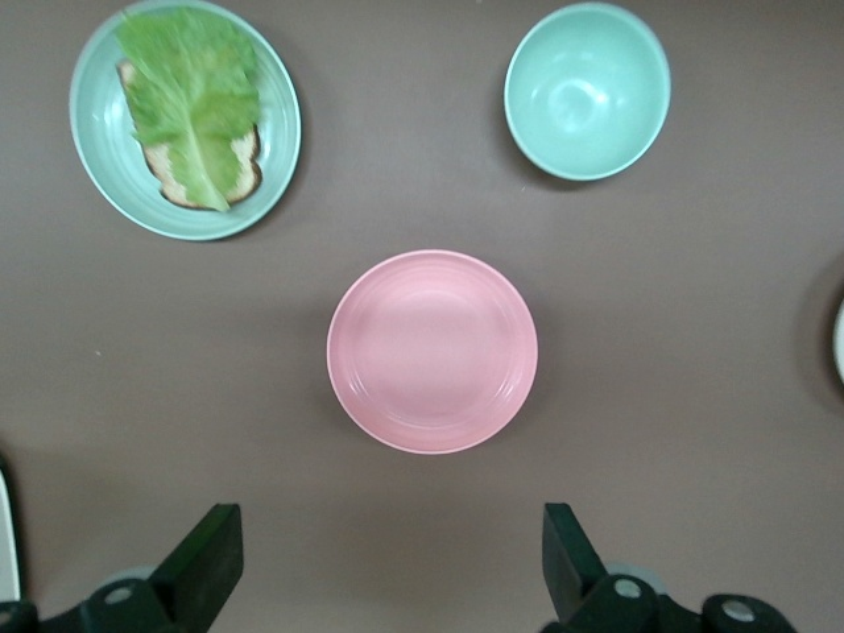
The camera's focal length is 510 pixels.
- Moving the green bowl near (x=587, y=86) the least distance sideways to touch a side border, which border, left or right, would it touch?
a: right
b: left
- a: right
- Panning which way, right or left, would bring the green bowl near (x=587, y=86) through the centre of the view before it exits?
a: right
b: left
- a: right
